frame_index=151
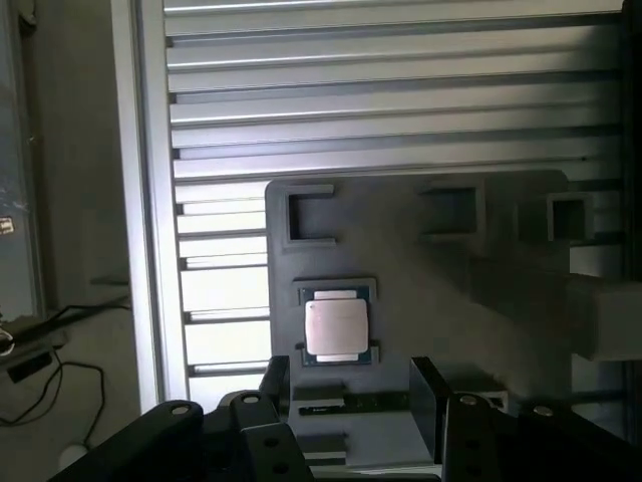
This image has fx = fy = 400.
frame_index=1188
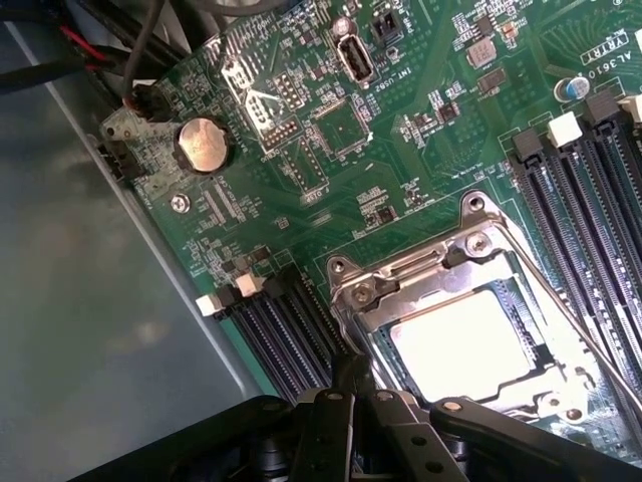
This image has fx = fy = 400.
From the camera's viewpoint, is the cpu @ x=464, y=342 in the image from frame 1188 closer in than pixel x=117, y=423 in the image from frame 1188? No.
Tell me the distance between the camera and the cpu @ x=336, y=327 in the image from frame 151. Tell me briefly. Depth: 262 millimeters.
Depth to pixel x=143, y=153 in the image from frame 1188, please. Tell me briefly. Depth: 162 millimeters.
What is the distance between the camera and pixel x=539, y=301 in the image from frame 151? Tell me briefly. The depth is 181 millimeters.
